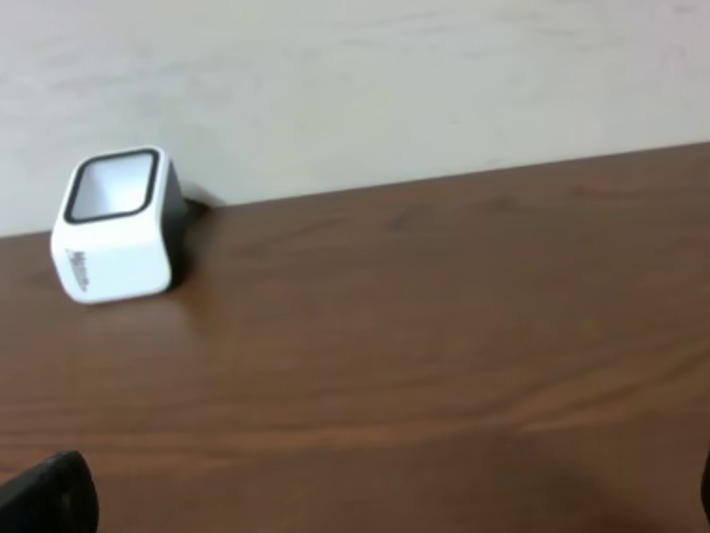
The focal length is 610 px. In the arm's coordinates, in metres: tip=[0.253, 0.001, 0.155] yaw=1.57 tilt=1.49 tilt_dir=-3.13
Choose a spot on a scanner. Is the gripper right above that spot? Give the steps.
Scanner: at (114, 229)
Going straight down, the gripper lands: below the image
Error right in the image ~ -0.225 m
Error up in the image ~ 0.354 m
Image right, in the arm's axes = (cos(yaw), sin(yaw)) = (cos(1.57), sin(1.57)) = (0.001, 1.000)
Image up, in the arm's axes = (-sin(yaw), cos(yaw)) = (-1.000, 0.001)
Move = error right * image right + error up * image up = -0.225 * (0.001, 1.000) + 0.354 * (-1.000, 0.001) = (-0.354, -0.225) m
New position = tip + move = (0.253, 0.001) + (-0.354, -0.225) = (-0.101, -0.224) m
Length of the move = sqrt((-0.354)**2 + (-0.225)**2) = 0.419 m
Lined up (within 0.02 m)? 0.419 >= 0.02, so no
